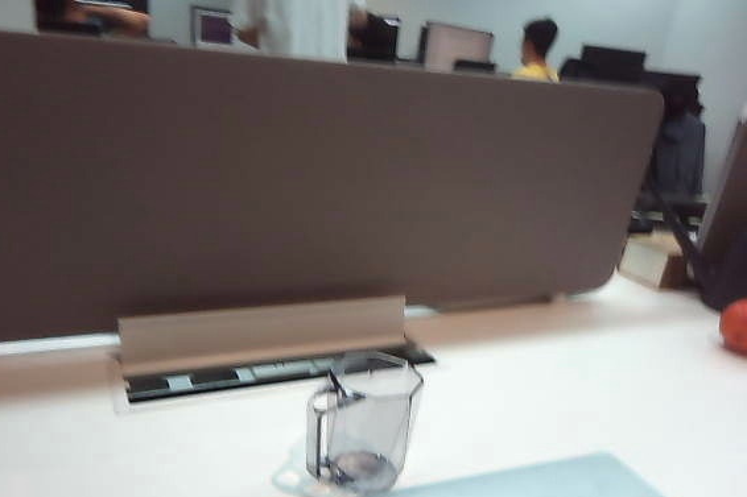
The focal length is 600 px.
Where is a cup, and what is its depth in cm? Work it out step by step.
Pixel: (360, 415)
Edge pixels: (343, 486), (375, 352)
Size in the image = √((375 − 343)² + (486 − 352)²) = 138 px
Actual size ≈ 12.0 cm
Depth = focal length × actual size / size in the image = 600 × 12.0 / 138 = 52.2 cm
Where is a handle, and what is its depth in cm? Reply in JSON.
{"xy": [317, 415], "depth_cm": 47.8}
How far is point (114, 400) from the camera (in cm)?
62.4
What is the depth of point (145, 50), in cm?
57.9
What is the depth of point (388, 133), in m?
0.720
